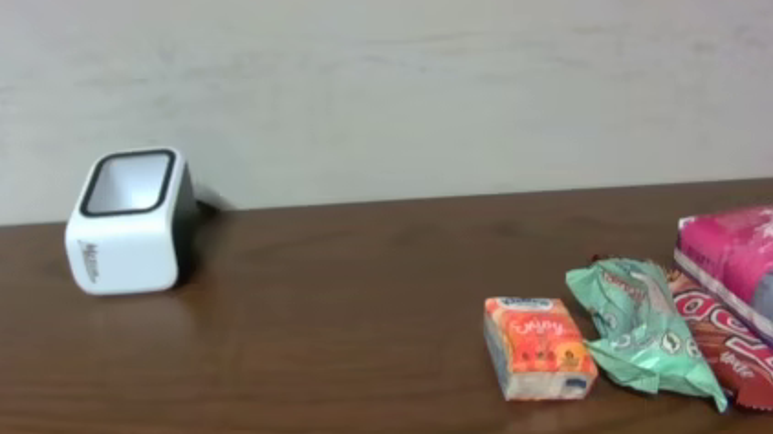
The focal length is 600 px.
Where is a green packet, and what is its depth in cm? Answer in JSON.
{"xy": [645, 352], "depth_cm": 33.4}
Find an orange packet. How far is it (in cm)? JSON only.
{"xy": [543, 363], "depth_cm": 33.8}
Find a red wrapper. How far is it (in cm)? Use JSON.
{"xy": [755, 376], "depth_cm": 32.2}
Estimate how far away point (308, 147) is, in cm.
59.1
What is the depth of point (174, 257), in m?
0.47
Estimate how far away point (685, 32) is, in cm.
52.5
